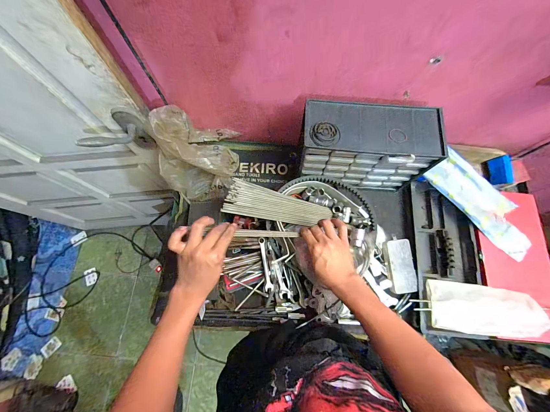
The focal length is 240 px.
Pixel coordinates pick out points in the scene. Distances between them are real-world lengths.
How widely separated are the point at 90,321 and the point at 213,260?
1.287 metres

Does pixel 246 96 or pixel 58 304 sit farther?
pixel 58 304

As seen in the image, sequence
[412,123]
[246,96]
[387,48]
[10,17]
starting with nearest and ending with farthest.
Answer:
1. [10,17]
2. [387,48]
3. [412,123]
4. [246,96]

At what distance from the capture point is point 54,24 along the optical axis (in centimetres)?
33.8

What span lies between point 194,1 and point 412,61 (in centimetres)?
40.7

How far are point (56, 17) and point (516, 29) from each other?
27.96 inches

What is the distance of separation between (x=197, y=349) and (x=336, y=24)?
140.3 centimetres

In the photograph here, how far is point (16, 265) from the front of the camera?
1.156m

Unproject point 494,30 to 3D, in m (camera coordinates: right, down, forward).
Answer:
(0.369, -0.296, 0.402)

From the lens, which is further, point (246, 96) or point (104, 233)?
point (104, 233)

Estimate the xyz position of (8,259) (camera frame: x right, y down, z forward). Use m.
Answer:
(-1.231, 0.247, 1.104)

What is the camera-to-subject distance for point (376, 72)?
1.611ft

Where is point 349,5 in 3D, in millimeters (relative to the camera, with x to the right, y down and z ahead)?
(117, -314, 374)

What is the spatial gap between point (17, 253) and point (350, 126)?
1.594 meters

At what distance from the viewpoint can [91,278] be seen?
129.2 centimetres

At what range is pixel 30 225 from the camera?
47.35 inches

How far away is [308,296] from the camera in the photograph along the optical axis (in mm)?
580

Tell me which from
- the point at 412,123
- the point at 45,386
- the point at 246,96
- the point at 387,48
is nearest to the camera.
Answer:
the point at 387,48

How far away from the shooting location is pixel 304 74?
49.9 cm

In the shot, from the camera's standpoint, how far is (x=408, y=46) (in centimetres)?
43.2

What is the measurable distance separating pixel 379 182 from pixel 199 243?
49.6cm

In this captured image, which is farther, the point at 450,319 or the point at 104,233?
the point at 104,233

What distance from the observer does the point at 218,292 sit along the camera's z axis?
0.575 metres
